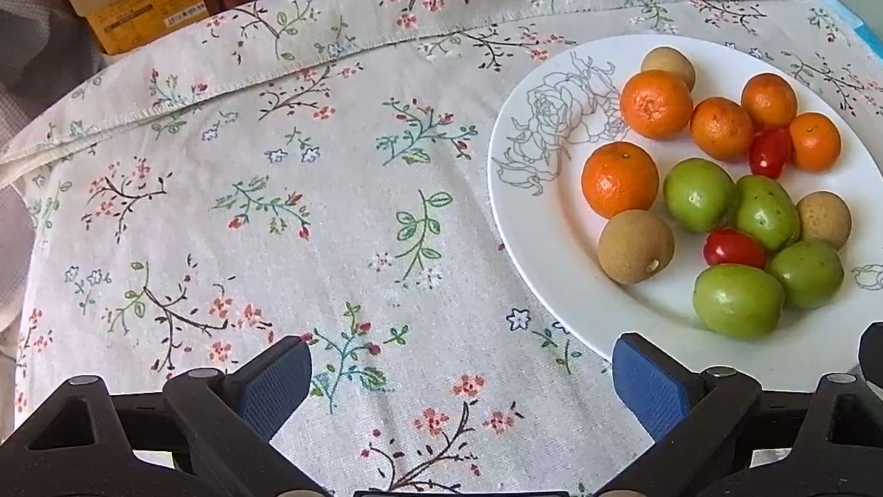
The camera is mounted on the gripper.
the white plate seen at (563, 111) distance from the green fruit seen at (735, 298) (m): 0.121
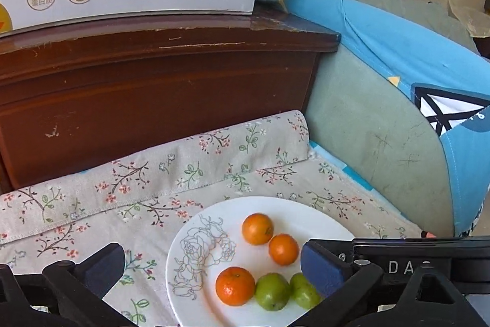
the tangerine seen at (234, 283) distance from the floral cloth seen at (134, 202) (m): 0.151
